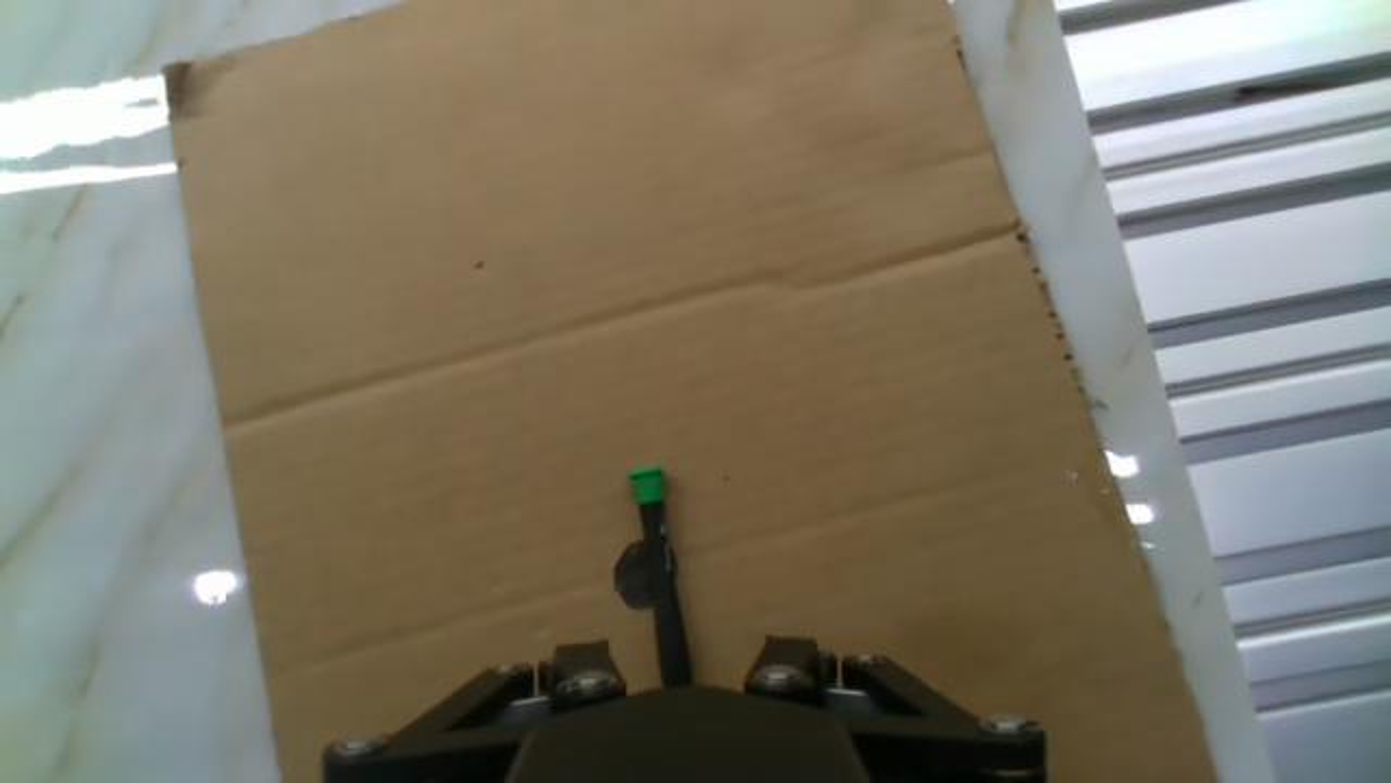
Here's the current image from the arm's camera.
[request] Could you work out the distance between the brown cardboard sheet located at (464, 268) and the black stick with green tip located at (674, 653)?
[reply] 153 mm
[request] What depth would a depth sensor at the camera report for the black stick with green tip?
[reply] 316 mm
